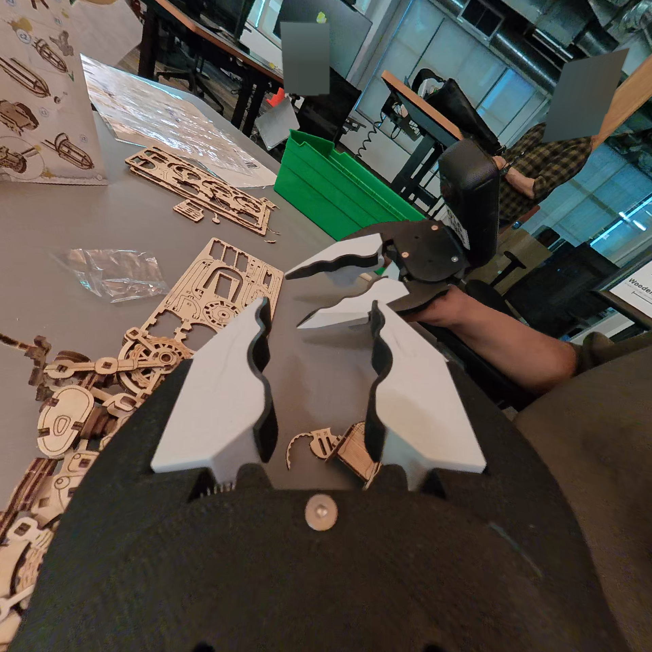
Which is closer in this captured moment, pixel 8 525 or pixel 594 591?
pixel 594 591

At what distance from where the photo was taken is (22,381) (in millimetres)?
145

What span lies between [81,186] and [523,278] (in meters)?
2.401

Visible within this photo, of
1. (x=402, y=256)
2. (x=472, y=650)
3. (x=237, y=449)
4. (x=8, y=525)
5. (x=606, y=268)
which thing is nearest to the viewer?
(x=472, y=650)

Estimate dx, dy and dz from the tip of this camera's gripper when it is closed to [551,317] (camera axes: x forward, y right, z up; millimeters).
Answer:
(1572, 1423, 38)

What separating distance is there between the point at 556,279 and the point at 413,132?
1386 mm

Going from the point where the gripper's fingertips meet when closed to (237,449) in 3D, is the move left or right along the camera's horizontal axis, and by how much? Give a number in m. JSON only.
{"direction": "left", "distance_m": 0.021}

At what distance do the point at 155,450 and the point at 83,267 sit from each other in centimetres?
21.4

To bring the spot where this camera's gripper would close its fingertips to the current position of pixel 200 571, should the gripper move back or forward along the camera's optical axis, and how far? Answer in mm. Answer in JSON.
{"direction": "back", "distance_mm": 110}

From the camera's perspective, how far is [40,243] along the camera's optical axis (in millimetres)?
201

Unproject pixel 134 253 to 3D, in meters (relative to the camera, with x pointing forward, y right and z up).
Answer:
(0.239, -0.167, 0.063)

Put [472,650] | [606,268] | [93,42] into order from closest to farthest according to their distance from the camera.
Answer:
[472,650]
[606,268]
[93,42]

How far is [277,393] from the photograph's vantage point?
0.226 m

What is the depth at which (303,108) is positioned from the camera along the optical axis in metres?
2.813

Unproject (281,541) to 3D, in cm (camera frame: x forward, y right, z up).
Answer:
(4.6, -0.8, -3.6)

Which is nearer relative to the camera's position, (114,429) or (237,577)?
(237,577)

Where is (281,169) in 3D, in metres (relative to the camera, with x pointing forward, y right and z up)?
(0.493, -0.081, 0.282)

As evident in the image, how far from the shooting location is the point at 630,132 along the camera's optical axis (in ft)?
13.424

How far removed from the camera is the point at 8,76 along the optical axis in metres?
0.204

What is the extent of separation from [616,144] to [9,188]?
23.998ft

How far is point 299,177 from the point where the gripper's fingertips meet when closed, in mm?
419

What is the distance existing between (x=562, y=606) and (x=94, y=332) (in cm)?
23.8

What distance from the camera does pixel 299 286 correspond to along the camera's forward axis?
34.7 centimetres

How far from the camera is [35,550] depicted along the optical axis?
0.101 m

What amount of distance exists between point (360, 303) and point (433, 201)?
2823mm

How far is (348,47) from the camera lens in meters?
4.683
